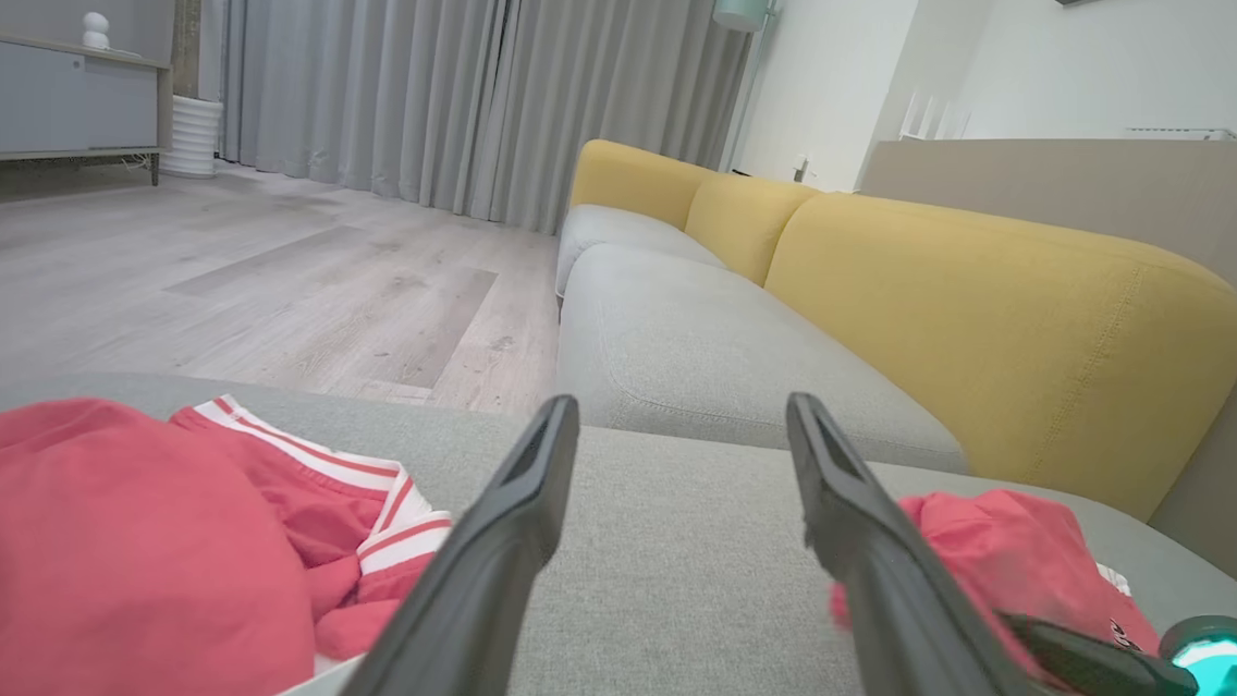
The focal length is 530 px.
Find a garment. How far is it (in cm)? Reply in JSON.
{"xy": [206, 548], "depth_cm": 17.1}
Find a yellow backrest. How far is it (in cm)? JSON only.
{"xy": [1057, 336], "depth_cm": 73.2}
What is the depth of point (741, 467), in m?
0.436
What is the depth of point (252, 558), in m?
0.176
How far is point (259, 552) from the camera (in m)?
0.180
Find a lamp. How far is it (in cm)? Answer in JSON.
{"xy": [744, 11], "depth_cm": 275.5}
